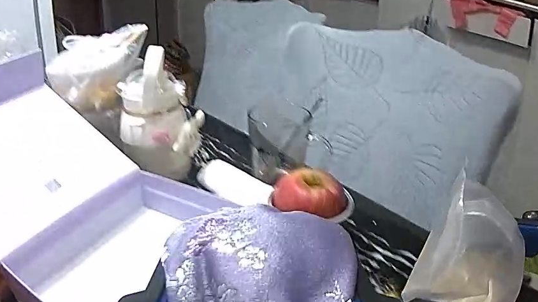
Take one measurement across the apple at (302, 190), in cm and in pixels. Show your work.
True size ≈ 8.0 cm
Edge pixels: (274, 185), (346, 198)
Size in the image = √((346 − 274)² + (198 − 185)²) = 73 px
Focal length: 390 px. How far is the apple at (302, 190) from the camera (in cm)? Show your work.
Distance = focal length × true size ÷ size in the image = 390 × 8.0 ÷ 73 = 42.7 cm
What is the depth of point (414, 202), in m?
0.588
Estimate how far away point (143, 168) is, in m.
0.522
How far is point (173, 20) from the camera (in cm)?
293.0
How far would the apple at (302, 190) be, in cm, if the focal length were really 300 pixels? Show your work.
Distance = focal length × true size ÷ size in the image = 300 × 8.0 ÷ 73 = 32.9 cm
